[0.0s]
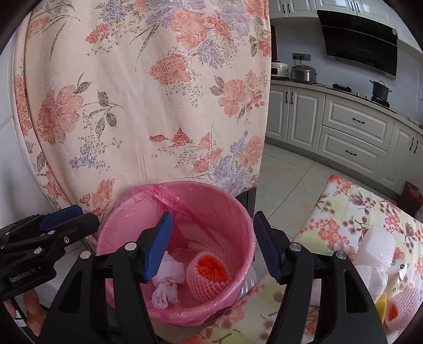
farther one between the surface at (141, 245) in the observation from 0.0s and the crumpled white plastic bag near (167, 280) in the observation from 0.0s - the crumpled white plastic bag near (167, 280) in the observation from 0.0s
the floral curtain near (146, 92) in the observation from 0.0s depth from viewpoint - 27.1 cm
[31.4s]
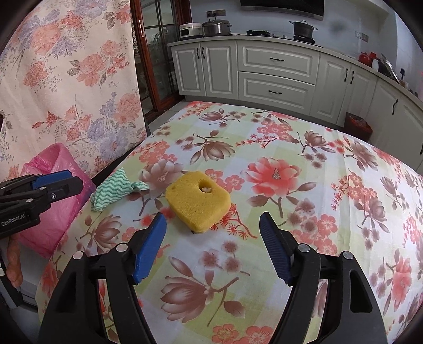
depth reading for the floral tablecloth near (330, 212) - 16.6 cm
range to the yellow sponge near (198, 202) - 16.3 cm
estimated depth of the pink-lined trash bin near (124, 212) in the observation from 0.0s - 25.8 cm
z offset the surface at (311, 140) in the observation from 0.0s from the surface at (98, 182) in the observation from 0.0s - 118.3 cm
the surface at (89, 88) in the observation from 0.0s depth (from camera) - 19.1 cm
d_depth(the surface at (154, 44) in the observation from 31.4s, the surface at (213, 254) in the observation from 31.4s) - 122.1 cm
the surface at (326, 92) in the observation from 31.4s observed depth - 102.6 cm
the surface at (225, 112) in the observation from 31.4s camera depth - 34.6 cm
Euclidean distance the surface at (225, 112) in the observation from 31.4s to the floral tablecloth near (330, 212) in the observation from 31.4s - 28.8 cm
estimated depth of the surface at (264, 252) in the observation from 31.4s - 14.9 cm
